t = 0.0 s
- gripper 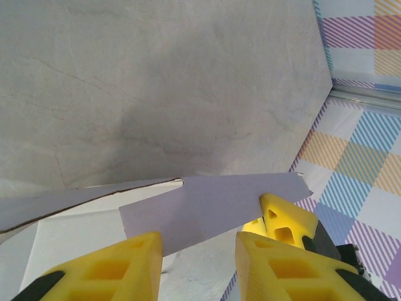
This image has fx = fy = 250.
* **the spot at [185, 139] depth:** 12.5 inches
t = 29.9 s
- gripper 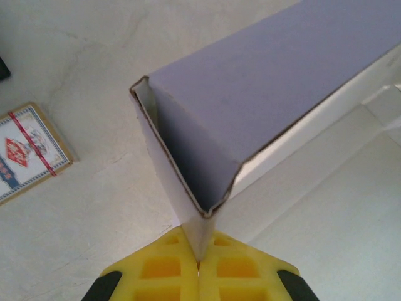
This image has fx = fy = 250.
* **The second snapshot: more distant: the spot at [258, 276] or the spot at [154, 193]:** The spot at [154, 193]
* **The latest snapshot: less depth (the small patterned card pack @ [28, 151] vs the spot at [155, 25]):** The small patterned card pack @ [28, 151]
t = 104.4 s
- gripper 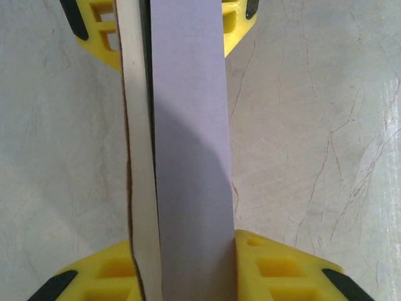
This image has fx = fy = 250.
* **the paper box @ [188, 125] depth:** 3.1 inches
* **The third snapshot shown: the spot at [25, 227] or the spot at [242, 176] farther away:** The spot at [25, 227]
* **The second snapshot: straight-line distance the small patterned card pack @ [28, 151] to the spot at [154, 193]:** 4.3 inches
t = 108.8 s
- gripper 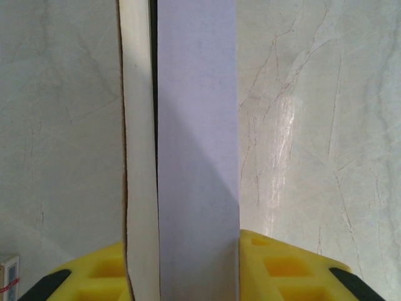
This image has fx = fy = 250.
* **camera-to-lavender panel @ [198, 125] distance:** 3.0 inches
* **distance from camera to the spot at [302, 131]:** 9.0 inches
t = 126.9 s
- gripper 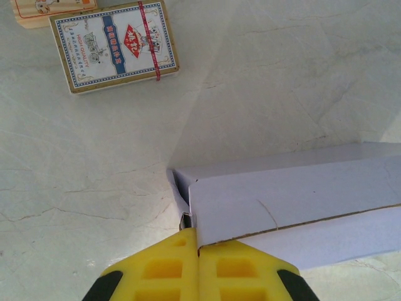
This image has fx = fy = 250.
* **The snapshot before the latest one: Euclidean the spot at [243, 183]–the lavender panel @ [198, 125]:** 6.0 inches
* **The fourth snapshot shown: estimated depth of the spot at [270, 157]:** 8.8 inches
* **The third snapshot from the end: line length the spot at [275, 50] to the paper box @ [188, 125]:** 6.7 inches
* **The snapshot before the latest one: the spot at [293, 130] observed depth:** 9.0 inches
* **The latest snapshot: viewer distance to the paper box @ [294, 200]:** 3.5 inches
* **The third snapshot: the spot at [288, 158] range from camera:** 7.9 inches
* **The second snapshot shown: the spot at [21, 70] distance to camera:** 8.1 inches
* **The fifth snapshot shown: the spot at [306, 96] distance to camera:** 9.5 inches
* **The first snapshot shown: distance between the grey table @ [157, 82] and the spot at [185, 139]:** 3.4 inches
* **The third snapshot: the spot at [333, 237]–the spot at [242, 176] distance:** 3.3 inches
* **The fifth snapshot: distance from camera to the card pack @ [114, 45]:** 7.5 inches
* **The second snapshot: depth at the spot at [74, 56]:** 8.4 inches
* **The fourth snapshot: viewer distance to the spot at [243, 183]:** 8.6 inches
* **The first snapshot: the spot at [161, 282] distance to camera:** 15.4 inches
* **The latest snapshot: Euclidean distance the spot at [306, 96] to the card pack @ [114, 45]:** 7.2 inches
